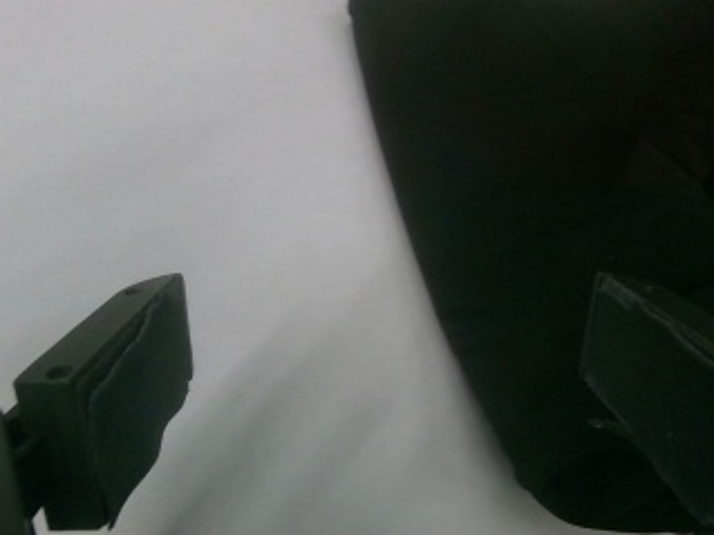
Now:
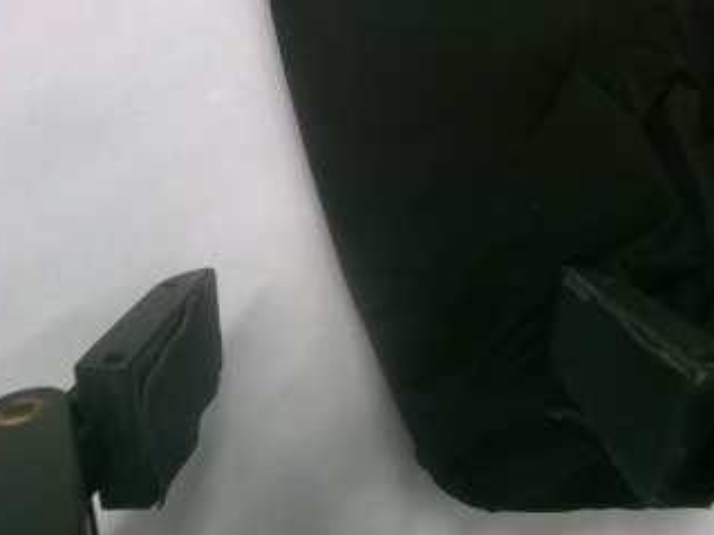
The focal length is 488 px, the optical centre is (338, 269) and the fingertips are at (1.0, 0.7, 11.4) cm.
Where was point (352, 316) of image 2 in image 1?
[445, 352]
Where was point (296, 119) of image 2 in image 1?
[390, 182]
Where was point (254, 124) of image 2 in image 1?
[350, 183]
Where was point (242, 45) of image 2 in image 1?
[339, 114]
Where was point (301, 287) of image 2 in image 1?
[390, 327]
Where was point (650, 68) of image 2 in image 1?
[708, 135]
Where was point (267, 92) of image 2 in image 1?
[363, 156]
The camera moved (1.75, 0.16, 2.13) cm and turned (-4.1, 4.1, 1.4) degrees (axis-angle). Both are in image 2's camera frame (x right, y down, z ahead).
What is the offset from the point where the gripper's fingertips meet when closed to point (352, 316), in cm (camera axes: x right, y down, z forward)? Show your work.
Same point in image 1: (445, 352)
Lens distortion: small
Without the rotation = (445, 352) rotated by (4.1, -4.1, -1.4) degrees = (410, 313)
Shift in x = 410 - 352 = 58 px
Pixels from centre = 410 - 338 = 72 px
Depth = (focal length * move right - pixels from centre * move ahead) / shift = (488 * 1.75 - 72 * 2.13) / 58 = (854 - 153.36) / 58 = 700.64 / 58 = 12.1 cm
Right of the camera = (x - centre x) * depth / focal length = (352 - 338) * 12.1 / 488 = 0.3 cm
Down from the camera = (y - centre y) * depth / focal length = (316 - 269) * 12.1 / 488 = 1.2 cm
Offset = (right, down, depth) - fingertips = (0.3, 1.2, 12.1) - (1.0, 0.7, 11.4) = (-0.7, 0.5, 0.7) cm
Between the fingers? maybe
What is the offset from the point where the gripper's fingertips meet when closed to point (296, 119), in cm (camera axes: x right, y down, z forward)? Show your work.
Same point in image 1: (390, 182)
Lens distortion: small
Without the rotation = (390, 182) rotated by (4.1, -4.1, -1.4) degrees = (353, 145)
Shift in x = 353 - 296 = 57 px
Pixels from centre = 353 - 338 = 15 px
Depth = (focal length * move right - pixels from centre * move ahead) / shift = (488 * 1.75 - 15 * 2.13) / 57 = (854 - 31.95) / 57 = 822.05 / 57 = 14.4 cm
Right of the camera = (x - centre x) * depth / focal length = (296 - 338) * 14.4 / 488 = -1.2 cm
Down from the camera = (y - centre y) * depth / focal length = (119 - 269) * 14.4 / 488 = -4.4 cm
Offset = (right, down, depth) - fingertips = (-1.2, -4.4, 14.4) - (1.0, 0.7, 11.4) = (-2.2, -5.1, 3.0) cm
Between the fingers? no
